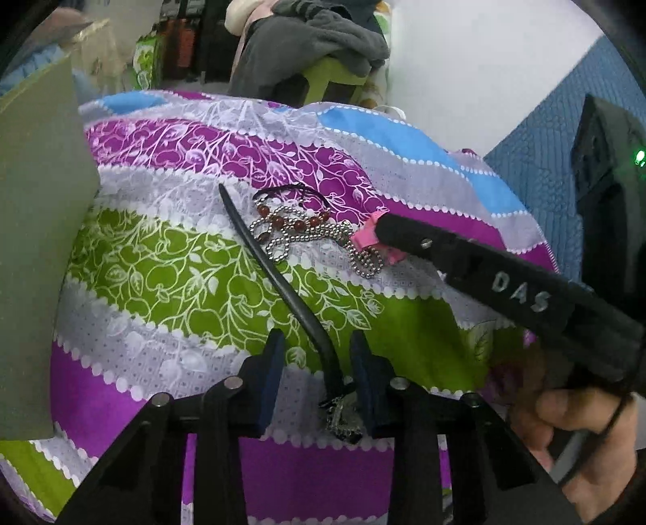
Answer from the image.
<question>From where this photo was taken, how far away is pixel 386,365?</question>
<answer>8.8 cm</answer>
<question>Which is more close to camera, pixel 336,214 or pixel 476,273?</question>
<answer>pixel 476,273</answer>
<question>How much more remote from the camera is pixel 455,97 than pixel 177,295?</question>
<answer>28.4 cm</answer>
